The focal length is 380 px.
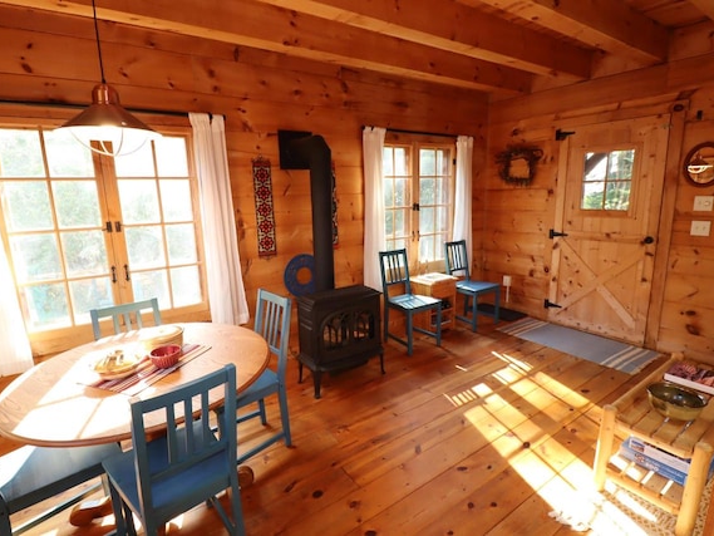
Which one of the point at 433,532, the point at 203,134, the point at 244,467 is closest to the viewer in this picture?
the point at 433,532

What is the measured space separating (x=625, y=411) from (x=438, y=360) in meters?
1.60

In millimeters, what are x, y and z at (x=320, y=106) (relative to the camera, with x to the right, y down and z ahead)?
(-311, -1371, 3256)

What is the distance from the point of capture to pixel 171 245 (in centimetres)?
279

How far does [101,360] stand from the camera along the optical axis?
1730 mm

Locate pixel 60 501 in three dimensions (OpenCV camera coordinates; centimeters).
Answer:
(-149, 118, 192)

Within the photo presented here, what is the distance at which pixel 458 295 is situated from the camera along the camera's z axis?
4.64 metres

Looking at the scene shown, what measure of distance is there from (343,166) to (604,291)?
2772mm

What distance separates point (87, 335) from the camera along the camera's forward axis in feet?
8.35

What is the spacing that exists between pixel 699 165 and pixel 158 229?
4130 millimetres

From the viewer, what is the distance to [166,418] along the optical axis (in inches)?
52.5

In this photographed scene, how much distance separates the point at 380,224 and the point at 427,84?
1513 mm

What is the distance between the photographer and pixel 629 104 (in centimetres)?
338

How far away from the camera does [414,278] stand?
4.00 meters

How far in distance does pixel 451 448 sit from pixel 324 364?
40.7 inches

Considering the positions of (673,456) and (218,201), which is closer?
(673,456)

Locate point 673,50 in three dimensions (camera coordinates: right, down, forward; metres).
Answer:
(2.51, -1.72, 3.09)

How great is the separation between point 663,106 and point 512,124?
4.43 ft

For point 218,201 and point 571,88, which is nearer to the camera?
point 218,201

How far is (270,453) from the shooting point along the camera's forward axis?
7.29ft

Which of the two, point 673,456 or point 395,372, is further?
point 395,372

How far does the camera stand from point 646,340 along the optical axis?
3.52 metres

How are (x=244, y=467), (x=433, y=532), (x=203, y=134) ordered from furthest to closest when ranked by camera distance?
(x=203, y=134) → (x=244, y=467) → (x=433, y=532)
